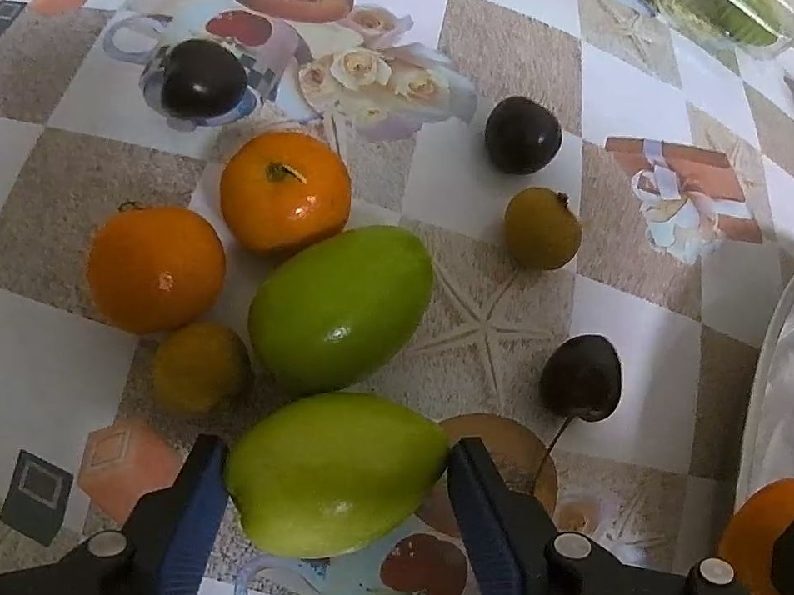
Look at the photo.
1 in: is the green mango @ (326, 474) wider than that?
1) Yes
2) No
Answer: 1)
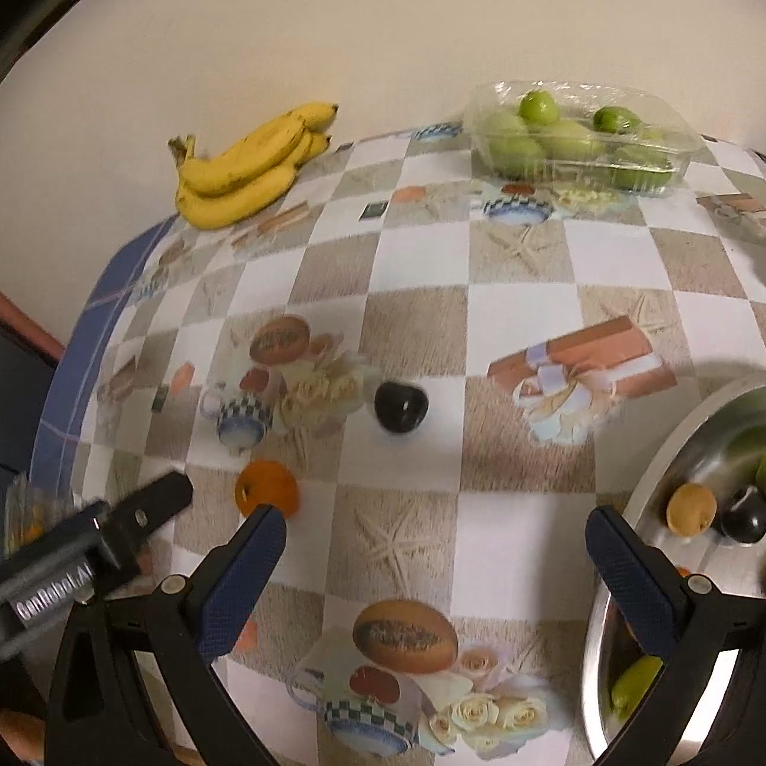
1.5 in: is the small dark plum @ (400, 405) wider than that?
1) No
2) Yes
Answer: 1)
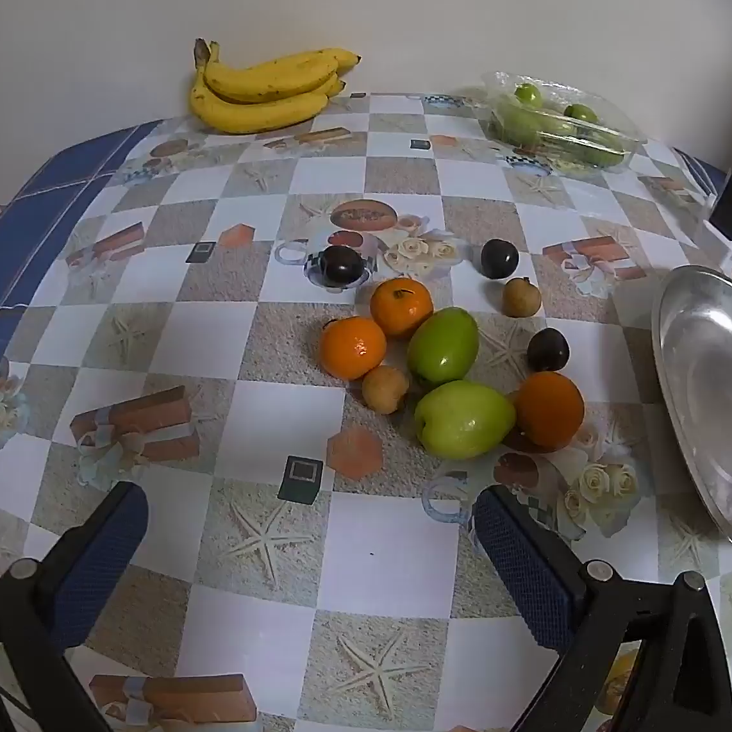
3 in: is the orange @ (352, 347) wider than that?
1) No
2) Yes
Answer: 1)
